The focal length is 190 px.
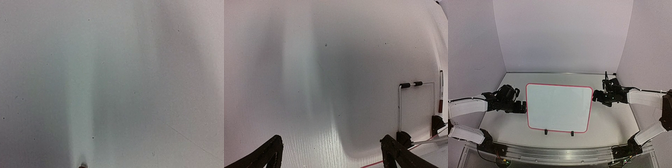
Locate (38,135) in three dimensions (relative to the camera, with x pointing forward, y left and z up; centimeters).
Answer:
(22.8, 9.5, -6.6)

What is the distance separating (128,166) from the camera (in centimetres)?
18.4

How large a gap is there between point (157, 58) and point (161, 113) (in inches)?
2.26

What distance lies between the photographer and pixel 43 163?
8.57 inches

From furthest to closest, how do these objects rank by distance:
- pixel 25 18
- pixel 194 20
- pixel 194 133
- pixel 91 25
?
pixel 25 18
pixel 91 25
pixel 194 20
pixel 194 133

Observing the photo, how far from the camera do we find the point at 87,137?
0.205 metres

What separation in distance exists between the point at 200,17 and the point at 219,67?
0.196 ft

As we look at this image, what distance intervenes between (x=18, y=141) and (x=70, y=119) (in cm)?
9.2

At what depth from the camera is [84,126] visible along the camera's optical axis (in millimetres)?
209

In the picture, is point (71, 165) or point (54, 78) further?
point (54, 78)

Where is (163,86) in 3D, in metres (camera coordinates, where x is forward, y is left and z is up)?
(0.190, -0.052, -0.002)

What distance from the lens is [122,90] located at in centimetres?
20.3

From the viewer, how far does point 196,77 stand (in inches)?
7.09

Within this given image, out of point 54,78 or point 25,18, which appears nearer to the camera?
point 54,78

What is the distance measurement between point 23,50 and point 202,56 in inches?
9.69

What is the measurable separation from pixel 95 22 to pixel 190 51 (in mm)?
121

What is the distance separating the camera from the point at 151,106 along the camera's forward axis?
0.190 meters

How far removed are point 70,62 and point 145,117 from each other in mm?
114

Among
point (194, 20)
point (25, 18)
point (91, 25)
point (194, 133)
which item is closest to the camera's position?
point (194, 133)

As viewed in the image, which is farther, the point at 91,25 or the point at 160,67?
the point at 91,25

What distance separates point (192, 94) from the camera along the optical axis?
0.178 m

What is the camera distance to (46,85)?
239mm

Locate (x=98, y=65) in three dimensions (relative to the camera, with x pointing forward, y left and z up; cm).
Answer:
(21.9, 1.6, 2.1)
